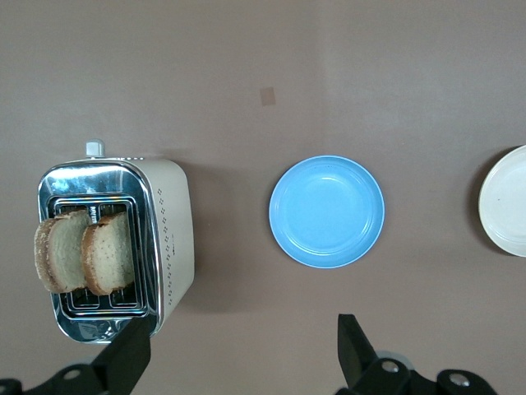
* **left-right and up-down from the gripper axis to the blue plate at 328,211:** right: 0.121 metres, then up: 0.009 metres
* **L/R of the toaster at 168,239 w.r.t. gripper:** left
* **gripper advance to level with the toaster at 168,239:** 0.284 metres
